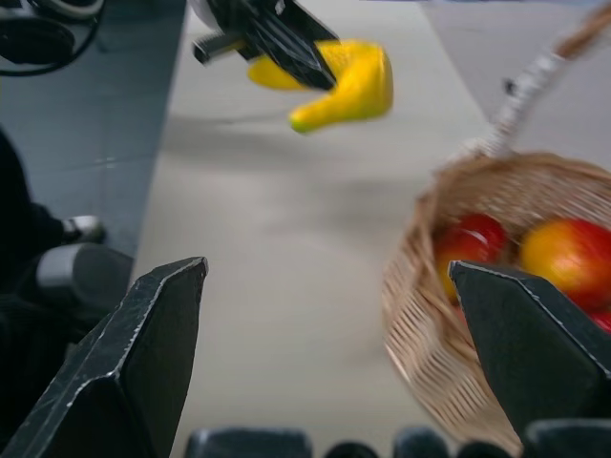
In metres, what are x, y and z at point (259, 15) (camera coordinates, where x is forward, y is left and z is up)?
(0.246, 0.028, 0.140)

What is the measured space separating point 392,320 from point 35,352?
0.304 metres

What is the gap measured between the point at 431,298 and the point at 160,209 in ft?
0.834

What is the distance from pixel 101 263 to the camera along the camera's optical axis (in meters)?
0.447

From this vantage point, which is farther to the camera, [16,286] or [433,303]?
[16,286]

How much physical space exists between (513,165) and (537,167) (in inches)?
0.85

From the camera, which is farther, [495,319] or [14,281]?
[14,281]

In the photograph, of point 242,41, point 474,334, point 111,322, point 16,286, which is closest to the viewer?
point 111,322

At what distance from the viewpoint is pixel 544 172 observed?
11.24 inches

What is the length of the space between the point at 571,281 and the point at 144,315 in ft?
0.978

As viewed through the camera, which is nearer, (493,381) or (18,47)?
(493,381)

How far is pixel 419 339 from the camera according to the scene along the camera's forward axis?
0.233m

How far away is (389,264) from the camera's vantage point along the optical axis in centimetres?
32.9

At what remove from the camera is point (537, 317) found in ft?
0.227

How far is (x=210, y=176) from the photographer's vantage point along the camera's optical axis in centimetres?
37.8

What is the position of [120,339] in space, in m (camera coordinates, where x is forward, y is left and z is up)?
(0.062, 0.030, -0.018)

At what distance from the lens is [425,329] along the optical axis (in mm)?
224

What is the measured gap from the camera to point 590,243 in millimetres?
268

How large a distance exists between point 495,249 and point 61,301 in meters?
0.432

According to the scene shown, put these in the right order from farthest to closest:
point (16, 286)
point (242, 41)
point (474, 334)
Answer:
point (16, 286) > point (242, 41) > point (474, 334)

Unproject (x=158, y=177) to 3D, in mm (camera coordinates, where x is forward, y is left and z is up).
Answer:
(375, 142, 51)

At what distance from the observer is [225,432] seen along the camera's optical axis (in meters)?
0.053
